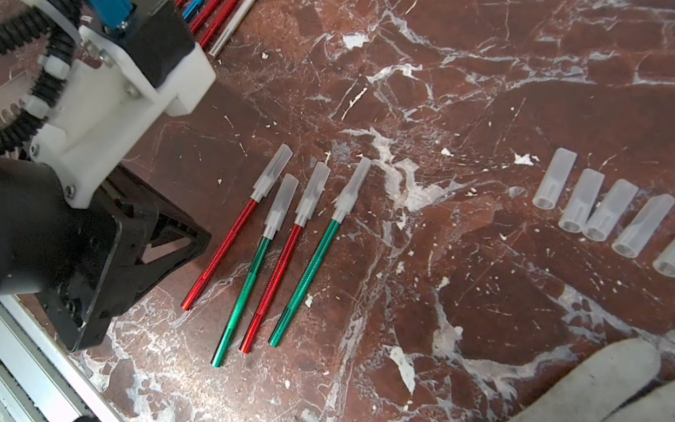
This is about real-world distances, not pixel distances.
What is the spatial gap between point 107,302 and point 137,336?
132 mm

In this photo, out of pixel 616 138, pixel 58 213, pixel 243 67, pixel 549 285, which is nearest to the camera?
pixel 58 213

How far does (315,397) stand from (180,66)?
20.6 centimetres

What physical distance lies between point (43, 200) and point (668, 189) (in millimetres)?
357

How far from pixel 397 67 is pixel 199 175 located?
0.596ft

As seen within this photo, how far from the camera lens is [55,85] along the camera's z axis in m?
0.142

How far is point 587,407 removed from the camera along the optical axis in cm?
23.3

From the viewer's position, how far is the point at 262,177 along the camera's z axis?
11.07 inches

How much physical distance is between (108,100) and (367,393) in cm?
22.0

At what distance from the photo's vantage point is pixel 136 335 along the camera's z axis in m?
0.259

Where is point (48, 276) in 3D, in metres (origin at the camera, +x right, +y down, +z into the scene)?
(-0.126, 0.027, 0.140)

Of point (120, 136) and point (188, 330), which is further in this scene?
point (188, 330)

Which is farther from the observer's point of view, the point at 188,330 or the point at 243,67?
the point at 243,67

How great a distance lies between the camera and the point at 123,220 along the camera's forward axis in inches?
5.63

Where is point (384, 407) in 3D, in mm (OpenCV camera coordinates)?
(28, 119, 240)

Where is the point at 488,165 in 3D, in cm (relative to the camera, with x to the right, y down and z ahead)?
(10.4, -3.0, 28.3)

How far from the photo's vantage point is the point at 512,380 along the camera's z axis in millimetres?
243

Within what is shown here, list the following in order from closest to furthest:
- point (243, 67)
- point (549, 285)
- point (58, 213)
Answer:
point (58, 213) < point (549, 285) < point (243, 67)

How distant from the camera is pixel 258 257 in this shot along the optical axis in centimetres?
26.4

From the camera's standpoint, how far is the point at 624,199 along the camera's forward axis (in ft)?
0.864

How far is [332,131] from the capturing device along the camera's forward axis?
0.977 feet

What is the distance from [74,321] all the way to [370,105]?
24.5cm

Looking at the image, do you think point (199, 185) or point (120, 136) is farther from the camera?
point (199, 185)
